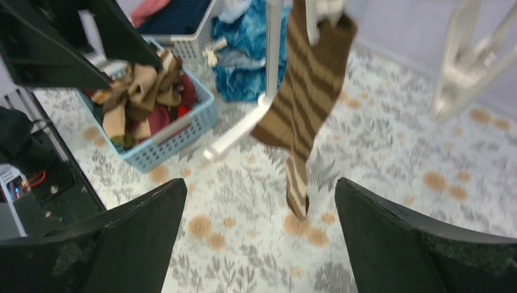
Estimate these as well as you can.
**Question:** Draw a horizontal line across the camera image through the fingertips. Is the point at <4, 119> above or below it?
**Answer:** above

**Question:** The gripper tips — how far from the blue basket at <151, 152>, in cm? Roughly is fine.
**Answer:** approximately 41 centimeters

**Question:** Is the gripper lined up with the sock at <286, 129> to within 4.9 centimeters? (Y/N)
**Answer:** N

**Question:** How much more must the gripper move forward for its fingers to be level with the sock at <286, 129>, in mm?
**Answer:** approximately 115 millimeters

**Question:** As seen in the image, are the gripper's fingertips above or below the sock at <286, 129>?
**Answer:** below

